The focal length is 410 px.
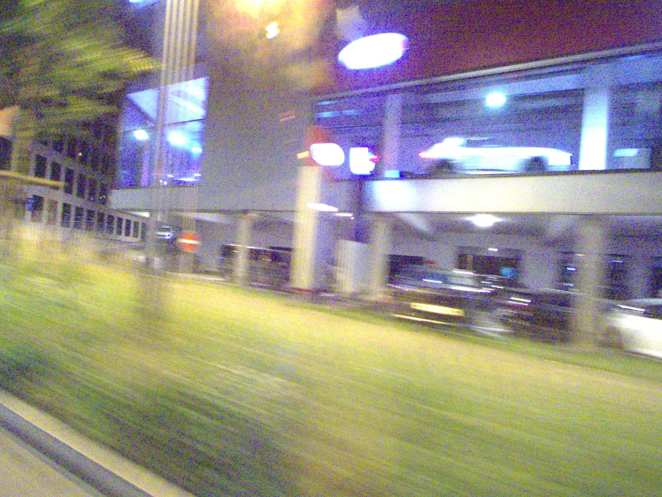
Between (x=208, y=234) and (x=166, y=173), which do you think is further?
(x=208, y=234)

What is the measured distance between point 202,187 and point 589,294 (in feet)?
47.1

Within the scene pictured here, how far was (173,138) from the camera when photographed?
169 inches

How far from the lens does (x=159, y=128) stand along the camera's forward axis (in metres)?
4.22

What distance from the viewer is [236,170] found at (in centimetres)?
1660

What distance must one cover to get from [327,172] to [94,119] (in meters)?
5.59

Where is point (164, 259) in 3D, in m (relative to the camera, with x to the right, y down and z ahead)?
(-1.81, 0.11, 4.32)

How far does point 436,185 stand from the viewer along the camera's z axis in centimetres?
1278

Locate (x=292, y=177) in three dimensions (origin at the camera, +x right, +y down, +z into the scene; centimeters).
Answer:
(-147, -257, 1534)

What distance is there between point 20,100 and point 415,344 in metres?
7.06

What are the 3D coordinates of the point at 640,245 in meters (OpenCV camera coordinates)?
(15.18, -0.13, 21.04)

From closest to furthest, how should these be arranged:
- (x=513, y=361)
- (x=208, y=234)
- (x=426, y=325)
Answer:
(x=513, y=361) < (x=426, y=325) < (x=208, y=234)

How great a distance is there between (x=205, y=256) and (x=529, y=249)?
22243 mm

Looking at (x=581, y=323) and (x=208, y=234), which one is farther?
(x=208, y=234)

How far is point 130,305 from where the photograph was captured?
4.92 m

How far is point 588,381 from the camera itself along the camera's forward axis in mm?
5799

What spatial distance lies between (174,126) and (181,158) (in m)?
14.9

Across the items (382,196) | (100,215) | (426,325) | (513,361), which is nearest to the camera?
(513,361)

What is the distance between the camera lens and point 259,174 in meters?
16.0

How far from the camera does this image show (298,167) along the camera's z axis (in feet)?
50.0

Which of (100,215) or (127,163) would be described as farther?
(100,215)

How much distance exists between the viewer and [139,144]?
66.4 feet

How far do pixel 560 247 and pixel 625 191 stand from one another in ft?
41.6
